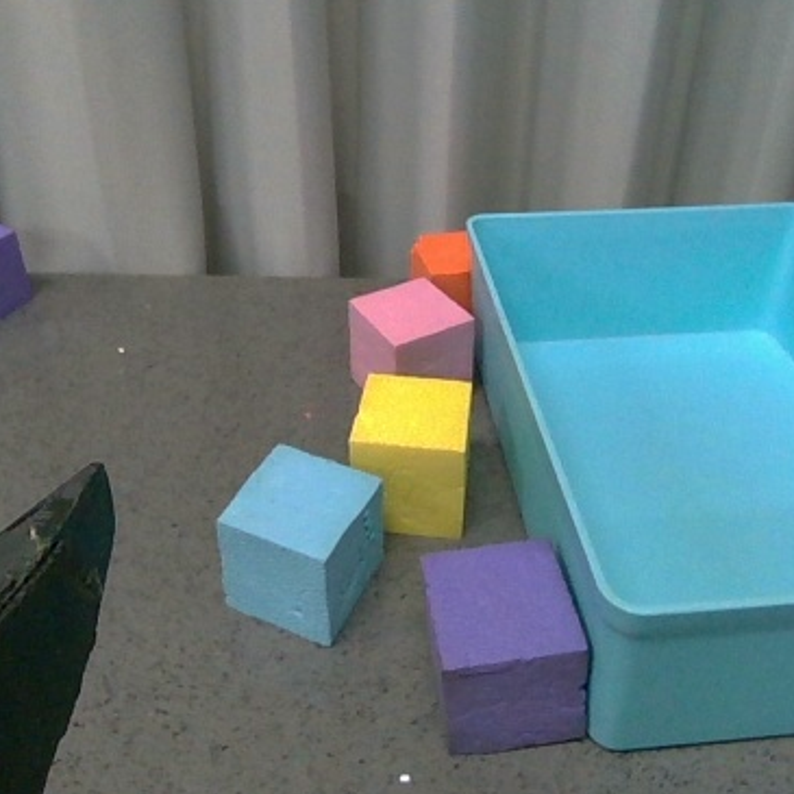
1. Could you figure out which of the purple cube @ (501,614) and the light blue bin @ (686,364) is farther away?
The light blue bin, I'd say.
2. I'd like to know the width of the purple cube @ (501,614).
Maybe 2.4 inches.
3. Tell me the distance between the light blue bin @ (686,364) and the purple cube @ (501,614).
My estimate is 12.1 inches.
